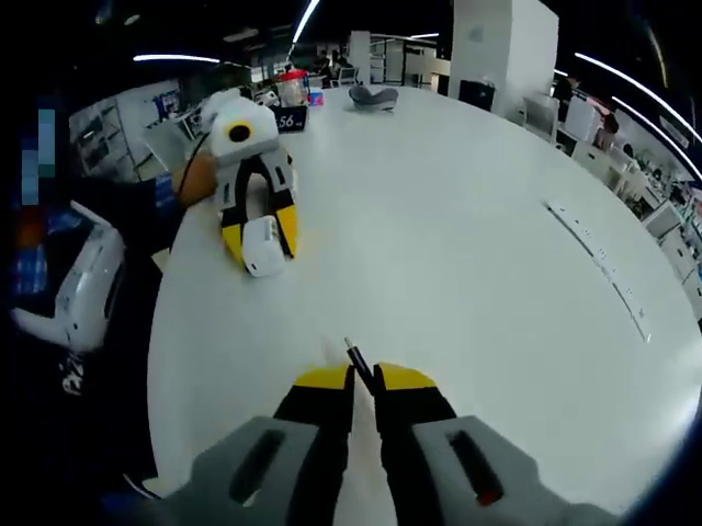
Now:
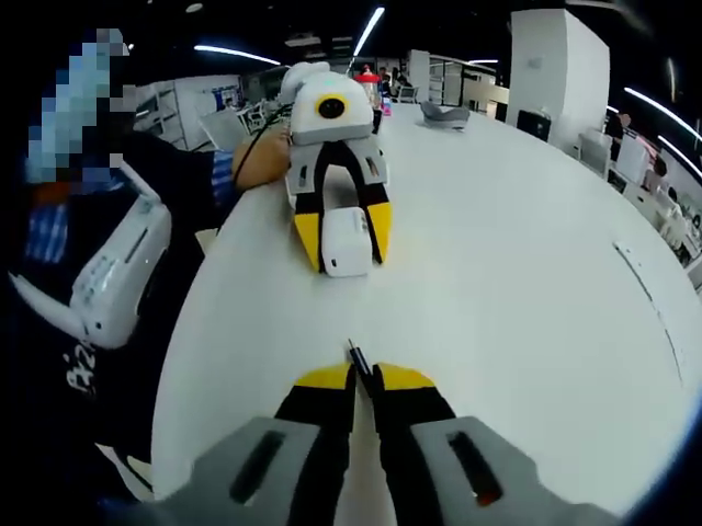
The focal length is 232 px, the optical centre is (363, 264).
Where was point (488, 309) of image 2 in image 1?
[389, 282]
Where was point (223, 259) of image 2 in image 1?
[177, 273]
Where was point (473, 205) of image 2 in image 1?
[386, 187]
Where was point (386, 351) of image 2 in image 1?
[301, 326]
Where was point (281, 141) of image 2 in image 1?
[211, 159]
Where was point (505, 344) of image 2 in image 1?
[404, 311]
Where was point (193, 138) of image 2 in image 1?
[138, 152]
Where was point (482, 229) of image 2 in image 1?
[391, 210]
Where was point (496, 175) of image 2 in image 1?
[418, 153]
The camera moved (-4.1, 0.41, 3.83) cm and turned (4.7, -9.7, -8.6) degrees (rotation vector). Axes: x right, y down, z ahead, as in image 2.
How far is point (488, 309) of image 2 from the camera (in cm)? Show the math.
In image 1: (389, 282)
Lens distortion: too large to triangulate
Estimated depth ≈ 15.0 cm
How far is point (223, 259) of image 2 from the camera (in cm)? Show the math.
In image 1: (177, 273)
Lens distortion: too large to triangulate
Estimated depth ≈ 19.7 cm
